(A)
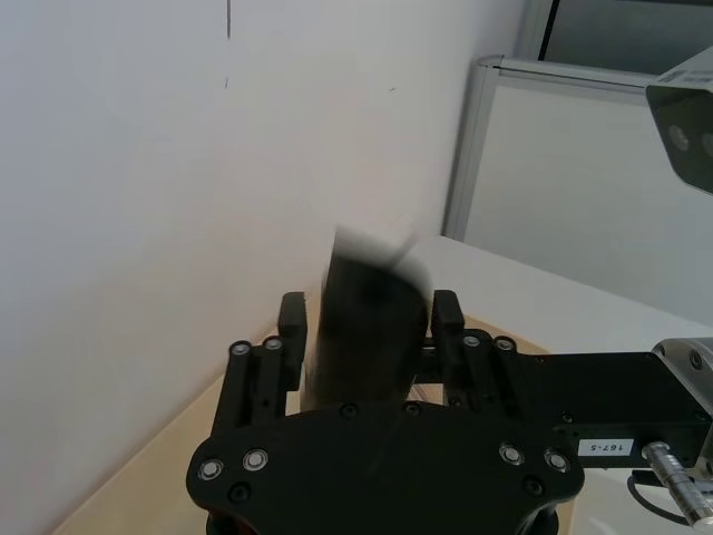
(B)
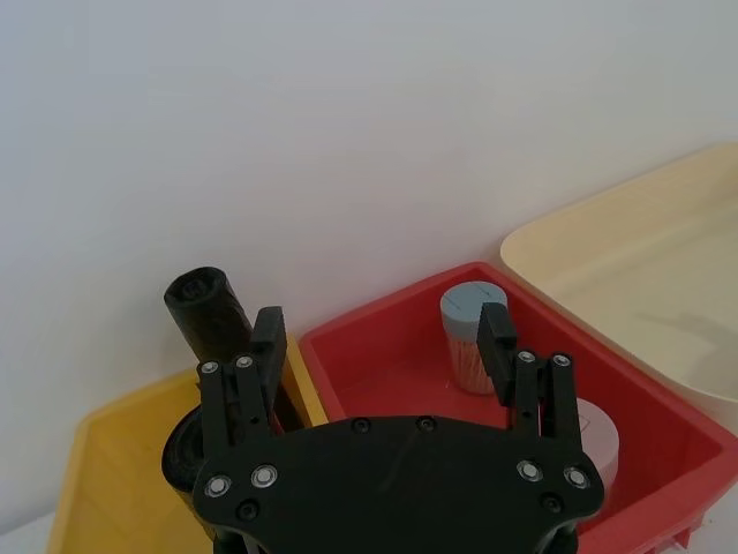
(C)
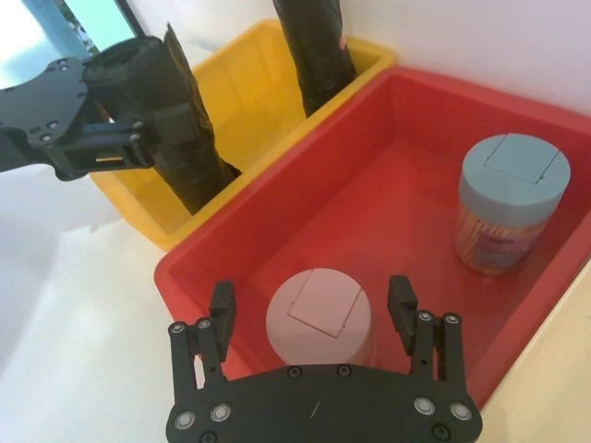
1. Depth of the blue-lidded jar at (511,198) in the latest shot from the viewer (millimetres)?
175 mm
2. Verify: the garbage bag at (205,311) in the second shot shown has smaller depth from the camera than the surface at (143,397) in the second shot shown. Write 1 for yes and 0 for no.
1
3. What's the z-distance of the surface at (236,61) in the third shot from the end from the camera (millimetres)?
256 mm
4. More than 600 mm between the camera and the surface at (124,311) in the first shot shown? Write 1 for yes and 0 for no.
0
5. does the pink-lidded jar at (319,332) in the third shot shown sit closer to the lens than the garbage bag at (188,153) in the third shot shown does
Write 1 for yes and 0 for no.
1
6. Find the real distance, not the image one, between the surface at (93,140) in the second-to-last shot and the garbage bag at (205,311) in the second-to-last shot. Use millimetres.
127 mm
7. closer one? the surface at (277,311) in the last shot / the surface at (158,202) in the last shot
the surface at (277,311) in the last shot
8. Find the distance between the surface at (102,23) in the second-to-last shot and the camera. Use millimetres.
263 mm
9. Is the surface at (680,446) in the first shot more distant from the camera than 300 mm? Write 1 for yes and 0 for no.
0
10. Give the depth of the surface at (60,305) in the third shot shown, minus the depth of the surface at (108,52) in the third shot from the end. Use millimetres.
131 mm
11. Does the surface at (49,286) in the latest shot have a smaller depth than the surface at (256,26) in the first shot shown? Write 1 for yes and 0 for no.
0
